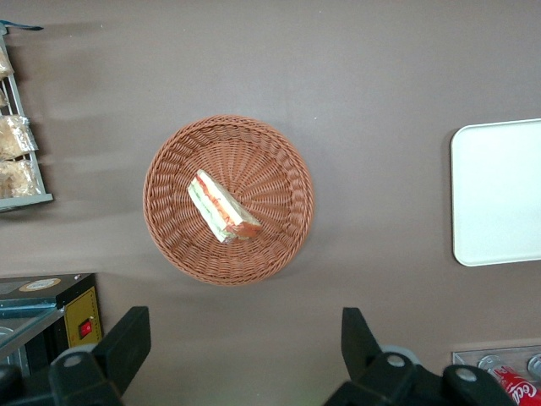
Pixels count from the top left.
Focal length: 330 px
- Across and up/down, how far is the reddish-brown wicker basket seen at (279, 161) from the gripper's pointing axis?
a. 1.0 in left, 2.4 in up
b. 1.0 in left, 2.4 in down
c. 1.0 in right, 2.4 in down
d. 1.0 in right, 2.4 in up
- d
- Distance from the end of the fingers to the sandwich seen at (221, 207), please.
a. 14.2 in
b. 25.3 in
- a
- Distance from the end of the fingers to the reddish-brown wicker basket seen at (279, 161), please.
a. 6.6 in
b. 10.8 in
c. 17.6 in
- c
